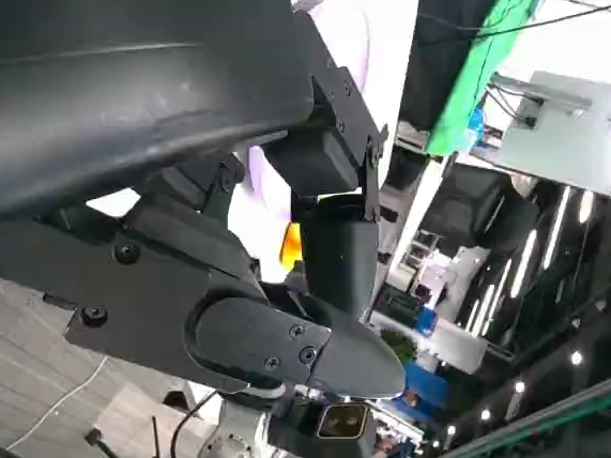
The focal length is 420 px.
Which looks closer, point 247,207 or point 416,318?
point 247,207

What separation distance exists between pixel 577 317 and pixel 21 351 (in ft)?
15.152

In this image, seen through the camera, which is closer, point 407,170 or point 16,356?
point 16,356

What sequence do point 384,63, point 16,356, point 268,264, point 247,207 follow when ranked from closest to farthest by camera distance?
point 247,207 < point 268,264 < point 384,63 < point 16,356

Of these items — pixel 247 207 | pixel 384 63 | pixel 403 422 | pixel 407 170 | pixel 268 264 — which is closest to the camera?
pixel 247 207

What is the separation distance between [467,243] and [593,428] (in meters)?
2.321

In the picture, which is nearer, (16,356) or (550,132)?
(16,356)

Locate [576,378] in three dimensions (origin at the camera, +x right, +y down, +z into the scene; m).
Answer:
(2.534, 1.404, 3.812)

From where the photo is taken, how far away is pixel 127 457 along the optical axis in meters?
2.050

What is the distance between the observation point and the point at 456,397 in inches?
222.52

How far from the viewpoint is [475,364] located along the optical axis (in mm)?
5576

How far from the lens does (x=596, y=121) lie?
1352mm

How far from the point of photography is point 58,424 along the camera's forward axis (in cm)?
146.6

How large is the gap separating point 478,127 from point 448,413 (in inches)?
208.08

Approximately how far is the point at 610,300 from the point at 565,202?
148.9 centimetres

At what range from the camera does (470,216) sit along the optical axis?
210.3 cm

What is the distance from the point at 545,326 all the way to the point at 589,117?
425.3 centimetres

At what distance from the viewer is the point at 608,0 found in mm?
1731

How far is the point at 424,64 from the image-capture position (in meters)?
0.920

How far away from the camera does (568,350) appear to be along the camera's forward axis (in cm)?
398.9

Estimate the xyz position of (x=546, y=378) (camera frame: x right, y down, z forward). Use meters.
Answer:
(2.465, 1.535, 4.187)

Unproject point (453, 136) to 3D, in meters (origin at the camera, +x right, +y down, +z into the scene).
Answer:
(0.368, -0.232, 1.036)

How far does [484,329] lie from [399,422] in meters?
1.683
